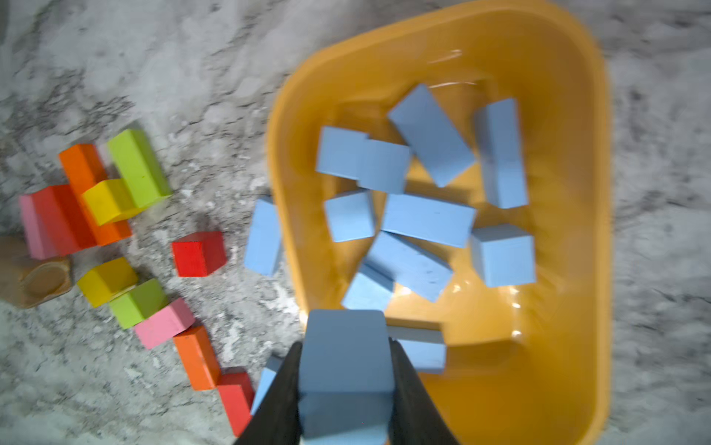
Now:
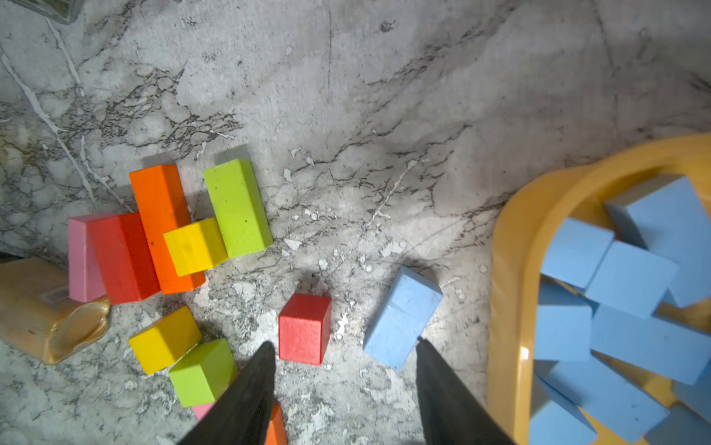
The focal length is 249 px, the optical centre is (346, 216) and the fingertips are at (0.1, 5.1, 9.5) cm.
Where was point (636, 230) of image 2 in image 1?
[398, 132]
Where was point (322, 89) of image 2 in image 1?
[181, 64]
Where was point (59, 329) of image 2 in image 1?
[24, 279]
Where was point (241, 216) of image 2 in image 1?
[139, 173]
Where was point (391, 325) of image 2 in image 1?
[257, 240]
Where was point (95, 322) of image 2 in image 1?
[59, 279]
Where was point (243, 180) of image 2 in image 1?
[135, 143]
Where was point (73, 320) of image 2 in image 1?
[37, 274]
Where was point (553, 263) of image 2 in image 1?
[329, 164]
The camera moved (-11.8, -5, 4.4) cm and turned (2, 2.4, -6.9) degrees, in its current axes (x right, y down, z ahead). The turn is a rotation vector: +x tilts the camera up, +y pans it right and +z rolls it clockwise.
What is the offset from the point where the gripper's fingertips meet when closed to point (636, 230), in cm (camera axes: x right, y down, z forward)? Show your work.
Same point in image 1: (398, 132)
Lens distortion: small
With the camera's turn undone = (398, 132) rotated by (-2, -2.4, 6.9) degrees = (396, 148)
Disparity in x = 396 − 636 = -240 px
Pixels from centre = 396 − 346 = 50 px
Depth = (focal length × move right − pixels from centre × move ahead) / disparity = (249 × (-11.8) − 50 × 4.4) / (-240) = (-2938.2 − 220) / (-240) = -3158.2 / (-240) = 13.2 cm
Right of the camera = (x − centre x) × depth / focal length = (636 − 346) × 13.2 / 249 = 15.4 cm
Down from the camera = (y − centre y) × depth / focal length = (230 − 216) × 13.2 / 249 = 0.7 cm
Offset = (right, down, depth) − fingertips = (15.4, 0.7, 13.2) − (0.1, 5.1, 9.5) = (15.3, -4.4, 3.7) cm
Would closing now pinch that exact spot? no
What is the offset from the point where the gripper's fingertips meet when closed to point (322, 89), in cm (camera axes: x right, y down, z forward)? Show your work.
Same point in image 1: (181, 64)
Lens distortion: small
With the camera's turn undone = (181, 64) rotated by (-2, -2.4, 6.9) degrees = (189, 52)
Disparity in x = 189 − 322 = -133 px
Pixels from centre = 189 − 346 = -157 px
Depth = (focal length × move right − pixels from centre × move ahead) / disparity = (249 × (-11.8) − (-157) × 4.4) / (-133) = (-2938.2 − (-690.8)) / (-133) = -2247.4 / (-133) = 16.9 cm
Right of the camera ≈ -1.7 cm
Down from the camera ≈ -8.0 cm
Offset = (right, down, depth) − fingertips = (-1.7, -8.0, 16.9) − (0.1, 5.1, 9.5) = (-1.8, -13.1, 7.4) cm
Would closing now pinch that exact spot? no
